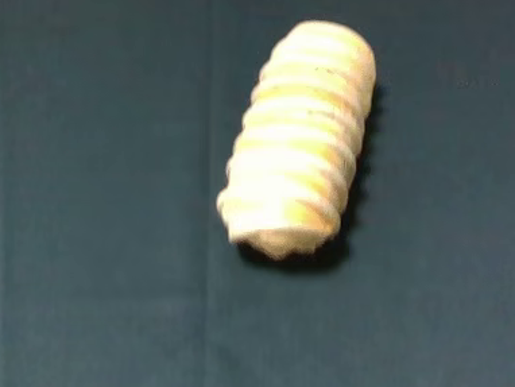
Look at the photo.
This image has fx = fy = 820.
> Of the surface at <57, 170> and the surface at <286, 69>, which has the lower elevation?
surface at <57, 170>
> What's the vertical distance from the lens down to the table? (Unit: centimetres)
35.1
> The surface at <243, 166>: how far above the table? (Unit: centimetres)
3.1
